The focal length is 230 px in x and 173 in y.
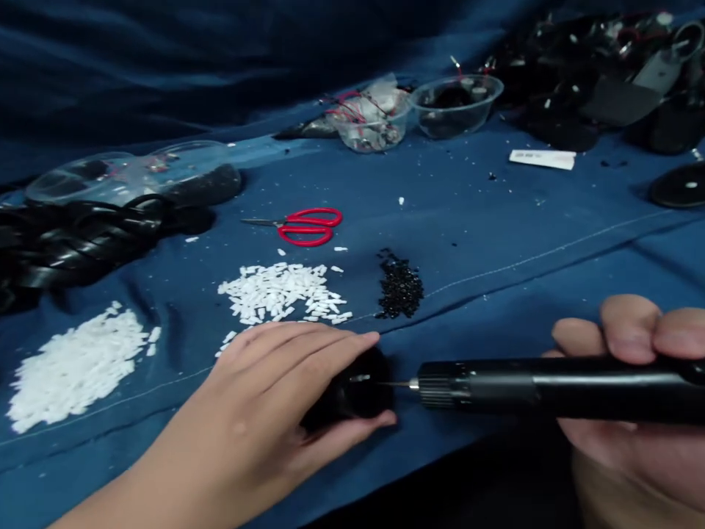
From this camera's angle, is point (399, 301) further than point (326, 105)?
No

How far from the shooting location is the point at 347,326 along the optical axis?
0.722ft

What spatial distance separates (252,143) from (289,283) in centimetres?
42.8

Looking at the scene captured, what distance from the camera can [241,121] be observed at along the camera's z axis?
408 millimetres

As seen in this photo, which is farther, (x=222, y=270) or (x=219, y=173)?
(x=219, y=173)

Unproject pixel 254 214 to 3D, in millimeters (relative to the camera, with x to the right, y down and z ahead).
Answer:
(-133, -93, 344)

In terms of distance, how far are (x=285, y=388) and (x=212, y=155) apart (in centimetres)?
54.9

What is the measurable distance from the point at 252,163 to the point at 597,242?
0.528 meters

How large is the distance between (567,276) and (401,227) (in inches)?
7.27

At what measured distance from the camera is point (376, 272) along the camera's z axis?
24.7 centimetres

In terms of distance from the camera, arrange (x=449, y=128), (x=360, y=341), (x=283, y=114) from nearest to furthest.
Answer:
(x=360, y=341), (x=449, y=128), (x=283, y=114)

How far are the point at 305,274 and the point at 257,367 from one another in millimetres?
128

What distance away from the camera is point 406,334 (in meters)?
0.201

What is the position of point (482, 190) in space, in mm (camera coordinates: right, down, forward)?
(176, -135, 289)

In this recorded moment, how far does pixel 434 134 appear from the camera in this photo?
0.373m

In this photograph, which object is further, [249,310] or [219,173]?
[219,173]

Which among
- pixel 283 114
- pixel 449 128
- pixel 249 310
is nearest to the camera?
pixel 249 310

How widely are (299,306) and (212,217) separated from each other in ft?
0.765

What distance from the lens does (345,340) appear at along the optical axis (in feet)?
0.514

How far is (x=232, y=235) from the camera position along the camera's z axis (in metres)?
0.327

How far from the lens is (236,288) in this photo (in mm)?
271

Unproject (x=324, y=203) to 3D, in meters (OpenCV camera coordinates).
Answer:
(-0.037, -0.114, 0.332)

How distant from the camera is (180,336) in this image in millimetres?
247
